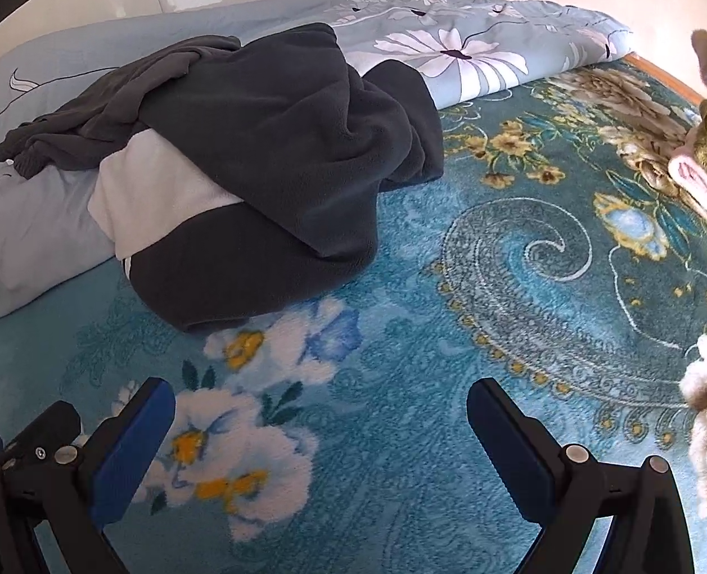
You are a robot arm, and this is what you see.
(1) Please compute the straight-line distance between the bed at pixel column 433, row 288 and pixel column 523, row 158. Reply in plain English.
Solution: About 18.9cm, straight-line.
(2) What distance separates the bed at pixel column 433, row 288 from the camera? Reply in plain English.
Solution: It's 22.8cm away.
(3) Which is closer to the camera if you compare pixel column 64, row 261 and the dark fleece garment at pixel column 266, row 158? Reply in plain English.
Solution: The nearer one is the dark fleece garment at pixel column 266, row 158.
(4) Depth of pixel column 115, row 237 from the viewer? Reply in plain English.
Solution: Approximately 26.9cm.
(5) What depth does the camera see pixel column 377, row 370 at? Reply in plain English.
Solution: Depth: 20.0cm.
